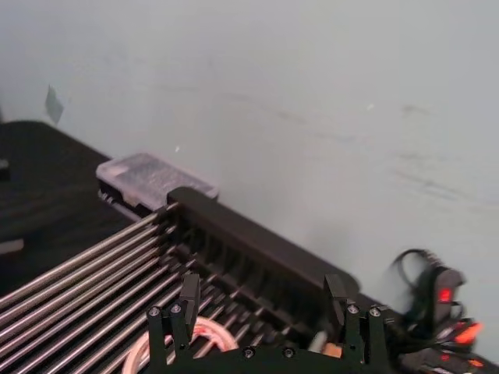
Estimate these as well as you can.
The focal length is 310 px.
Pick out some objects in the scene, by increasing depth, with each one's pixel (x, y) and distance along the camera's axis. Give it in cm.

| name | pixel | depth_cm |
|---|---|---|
| orange wooden block | [330, 349] | 25.7 |
| metal roller rack | [83, 315] | 28.2 |
| clear plastic box | [145, 179] | 42.3 |

